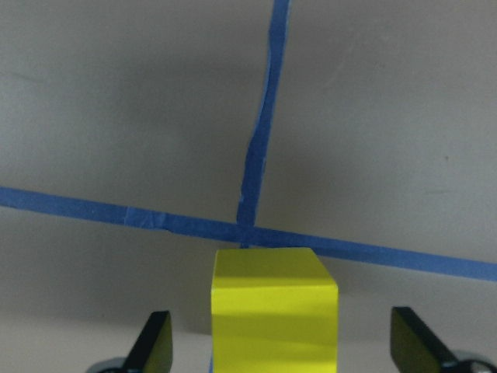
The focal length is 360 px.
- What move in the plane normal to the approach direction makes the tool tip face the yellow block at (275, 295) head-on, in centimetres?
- left: 0.3 cm / up: 1.9 cm
